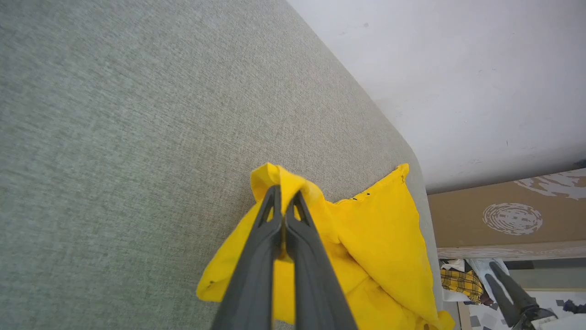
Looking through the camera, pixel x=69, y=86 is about 11.3 cm away.
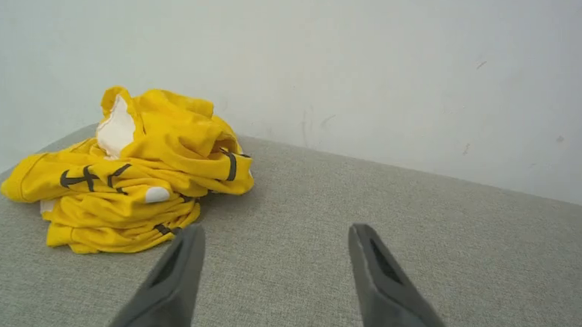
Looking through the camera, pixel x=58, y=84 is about 69.8 cm away.
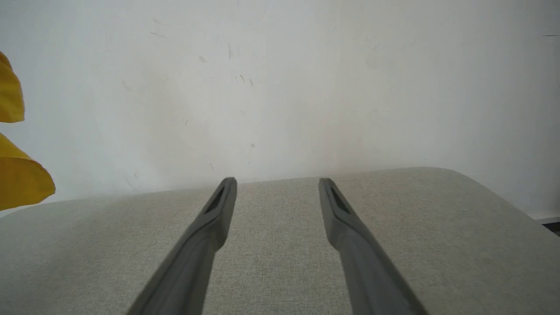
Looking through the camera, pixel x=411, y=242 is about 26.0 cm away.
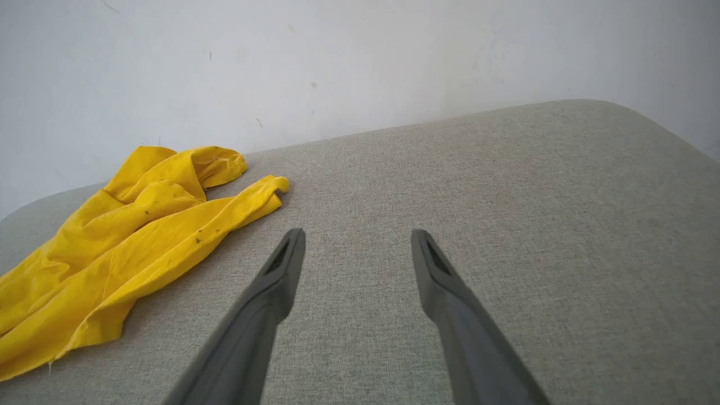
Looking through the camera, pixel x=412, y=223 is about 23.8 cm away.
